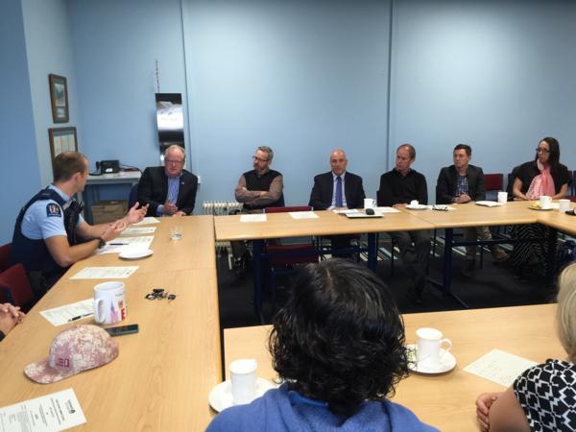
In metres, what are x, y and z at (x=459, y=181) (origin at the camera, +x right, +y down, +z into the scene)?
(1.79, -0.36, 5.01)

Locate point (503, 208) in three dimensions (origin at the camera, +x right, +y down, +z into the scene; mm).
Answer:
(1844, -62, 4098)

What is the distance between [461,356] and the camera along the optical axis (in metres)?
1.54

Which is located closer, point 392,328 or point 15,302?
point 392,328

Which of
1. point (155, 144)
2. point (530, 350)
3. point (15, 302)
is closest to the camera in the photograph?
point (530, 350)

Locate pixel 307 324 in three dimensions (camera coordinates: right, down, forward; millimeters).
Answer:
(33, 182, 807)

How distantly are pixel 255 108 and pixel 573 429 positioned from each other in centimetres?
494

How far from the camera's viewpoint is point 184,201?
4.44 m

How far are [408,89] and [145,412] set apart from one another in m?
5.30

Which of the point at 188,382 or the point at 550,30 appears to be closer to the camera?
the point at 188,382

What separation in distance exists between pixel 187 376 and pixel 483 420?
81cm

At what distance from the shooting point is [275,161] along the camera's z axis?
568cm

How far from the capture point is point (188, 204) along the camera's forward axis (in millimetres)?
4477

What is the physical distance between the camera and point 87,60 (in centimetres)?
514

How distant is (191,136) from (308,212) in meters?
2.09

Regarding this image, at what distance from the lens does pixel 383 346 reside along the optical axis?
807mm

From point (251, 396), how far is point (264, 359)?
30cm

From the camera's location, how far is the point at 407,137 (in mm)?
5883

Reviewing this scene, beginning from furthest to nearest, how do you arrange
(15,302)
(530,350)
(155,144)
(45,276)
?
(155,144), (45,276), (15,302), (530,350)

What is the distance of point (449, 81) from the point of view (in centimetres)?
584

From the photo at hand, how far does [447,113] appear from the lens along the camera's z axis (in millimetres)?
5902

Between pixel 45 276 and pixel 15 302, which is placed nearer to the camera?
pixel 15 302

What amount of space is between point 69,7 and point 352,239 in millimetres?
3790
